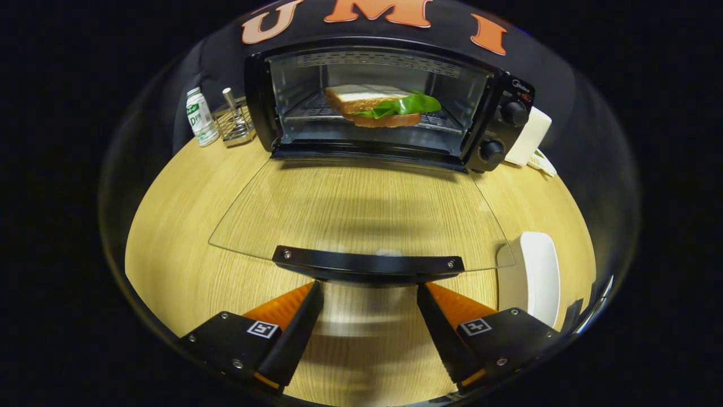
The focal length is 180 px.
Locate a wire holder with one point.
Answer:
(234, 121)

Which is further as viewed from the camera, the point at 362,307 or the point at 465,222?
the point at 465,222

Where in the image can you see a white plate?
(534, 277)

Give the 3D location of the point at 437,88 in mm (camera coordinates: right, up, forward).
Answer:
(137, 272, 262)

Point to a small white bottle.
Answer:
[200,116]

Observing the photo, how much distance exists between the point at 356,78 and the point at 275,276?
1.342 feet

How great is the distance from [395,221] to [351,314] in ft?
0.366

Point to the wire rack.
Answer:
(305,109)

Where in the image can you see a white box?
(528,138)

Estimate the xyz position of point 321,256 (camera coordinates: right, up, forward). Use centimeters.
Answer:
(-2.8, -3.2, 10.7)

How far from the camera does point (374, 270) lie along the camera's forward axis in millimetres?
103

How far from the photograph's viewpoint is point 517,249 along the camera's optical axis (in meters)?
0.128

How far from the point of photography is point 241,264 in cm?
14.2

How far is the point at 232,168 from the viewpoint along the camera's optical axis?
0.742ft

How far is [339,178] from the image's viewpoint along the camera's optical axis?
0.221 meters

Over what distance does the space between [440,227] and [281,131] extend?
0.237 meters

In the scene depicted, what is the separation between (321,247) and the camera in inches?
6.45

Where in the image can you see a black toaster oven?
(497, 113)

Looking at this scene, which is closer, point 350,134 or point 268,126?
point 268,126

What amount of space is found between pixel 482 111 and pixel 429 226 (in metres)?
0.167

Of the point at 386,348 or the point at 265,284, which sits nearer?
the point at 386,348

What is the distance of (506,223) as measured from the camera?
20.0 centimetres

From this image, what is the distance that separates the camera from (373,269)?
0.339 ft
